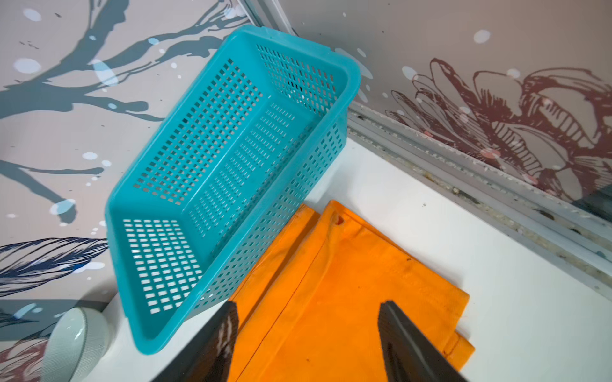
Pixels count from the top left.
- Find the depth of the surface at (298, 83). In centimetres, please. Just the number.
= 30.9
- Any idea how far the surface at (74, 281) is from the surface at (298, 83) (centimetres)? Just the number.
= 52.1
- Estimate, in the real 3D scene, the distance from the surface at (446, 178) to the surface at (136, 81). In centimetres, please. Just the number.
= 45.8
